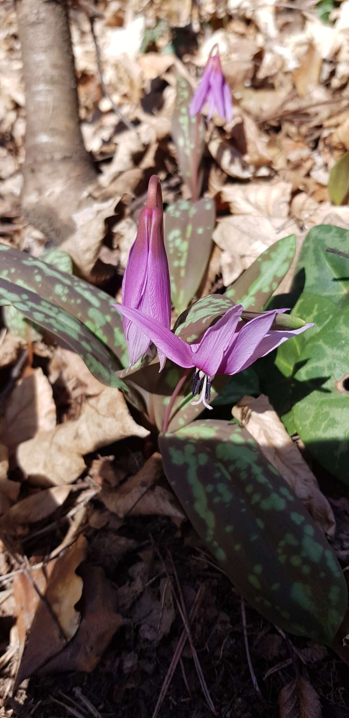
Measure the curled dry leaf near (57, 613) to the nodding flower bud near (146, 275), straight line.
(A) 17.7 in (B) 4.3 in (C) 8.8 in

(B) 4.3 in

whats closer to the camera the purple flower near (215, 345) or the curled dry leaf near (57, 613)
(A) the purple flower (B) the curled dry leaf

(A) the purple flower

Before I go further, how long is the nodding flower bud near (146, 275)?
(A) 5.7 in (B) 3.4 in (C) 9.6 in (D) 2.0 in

(D) 2.0 in

